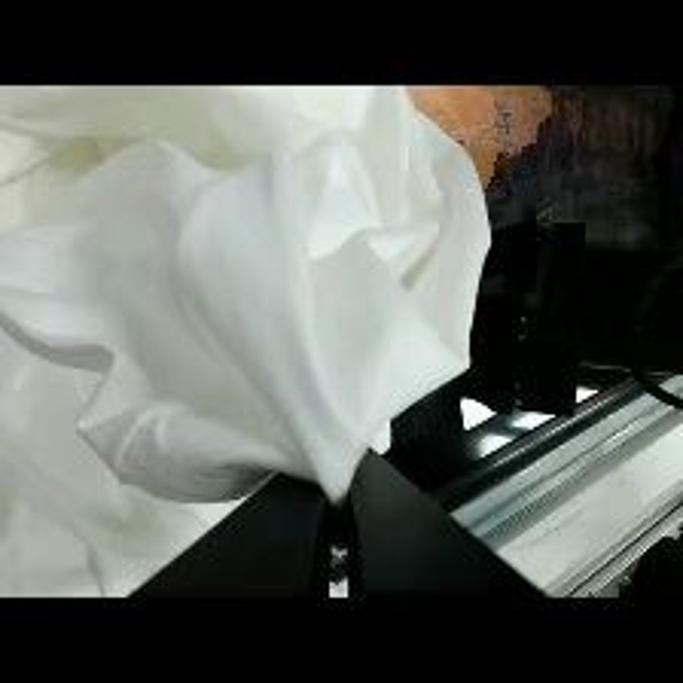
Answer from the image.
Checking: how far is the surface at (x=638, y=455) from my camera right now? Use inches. 25
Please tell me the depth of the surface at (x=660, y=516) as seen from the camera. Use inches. 26
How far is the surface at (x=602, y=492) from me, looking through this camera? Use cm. 60
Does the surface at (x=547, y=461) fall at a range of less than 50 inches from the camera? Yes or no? Yes
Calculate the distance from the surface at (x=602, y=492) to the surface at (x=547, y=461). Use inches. 3
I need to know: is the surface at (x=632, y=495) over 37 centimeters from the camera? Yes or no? Yes
